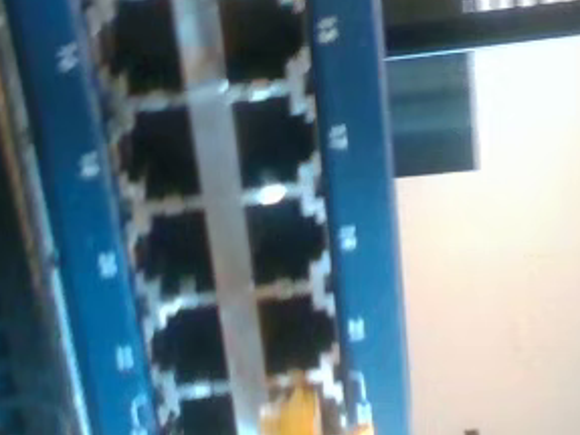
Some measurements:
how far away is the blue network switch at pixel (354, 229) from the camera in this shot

16 cm from the camera.

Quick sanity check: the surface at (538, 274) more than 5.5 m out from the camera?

Nope.

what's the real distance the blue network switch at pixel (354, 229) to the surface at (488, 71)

It comes to 299 cm.

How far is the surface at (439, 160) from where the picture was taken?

It's 314 cm away.

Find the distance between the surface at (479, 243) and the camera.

The depth is 333 cm.

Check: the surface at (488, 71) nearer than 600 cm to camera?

Yep.

